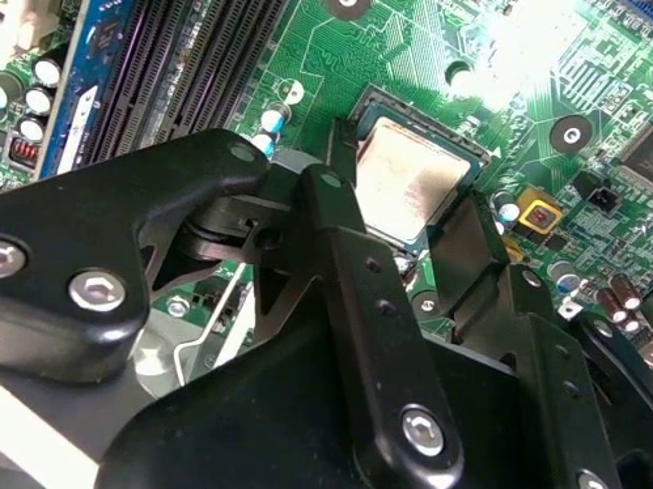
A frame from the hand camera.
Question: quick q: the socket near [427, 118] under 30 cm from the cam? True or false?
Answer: True.

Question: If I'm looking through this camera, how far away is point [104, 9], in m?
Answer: 0.11 m.

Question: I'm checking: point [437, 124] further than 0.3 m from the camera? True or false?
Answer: False.

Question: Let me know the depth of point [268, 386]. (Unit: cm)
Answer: 7 cm.

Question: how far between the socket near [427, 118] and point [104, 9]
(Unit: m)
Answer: 0.08 m.

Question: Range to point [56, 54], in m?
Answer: 0.13 m.

